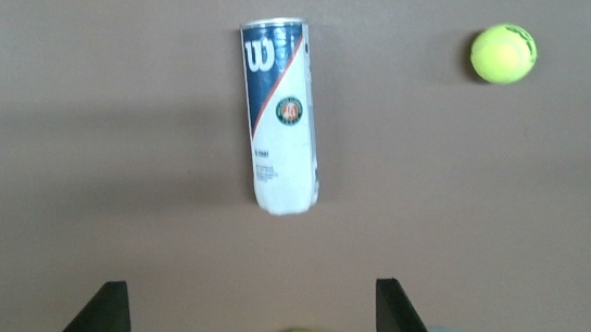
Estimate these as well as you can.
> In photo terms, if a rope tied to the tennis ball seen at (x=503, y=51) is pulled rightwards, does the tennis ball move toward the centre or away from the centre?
Away from the centre.
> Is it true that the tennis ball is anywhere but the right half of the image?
No.
